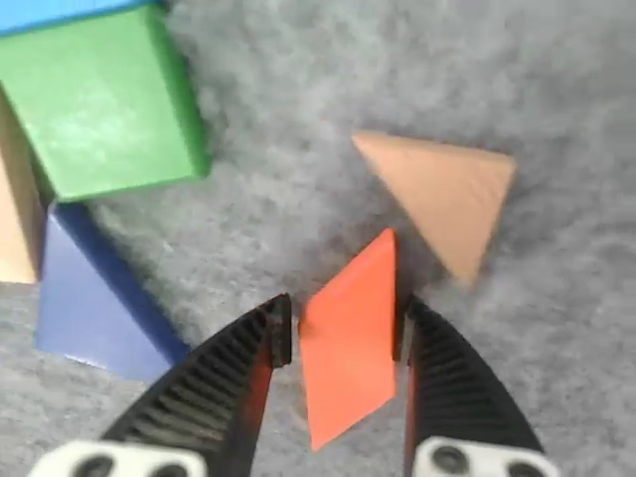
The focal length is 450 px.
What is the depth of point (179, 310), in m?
0.125
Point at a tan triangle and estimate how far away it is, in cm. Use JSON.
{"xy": [442, 194], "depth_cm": 9.8}
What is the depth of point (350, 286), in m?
0.105
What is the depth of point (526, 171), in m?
0.100
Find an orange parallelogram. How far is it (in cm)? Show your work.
Pixel: (350, 343)
Endpoints: (300, 339), (392, 340)
Size in the image = sqrt((392 - 300)**2 + (340 - 339)**2) = 92 px
Real size ~ 2.3 cm
Distance from the camera = focal length * real size / size in the image = 450 * 2.3 / 92 = 11.2 cm
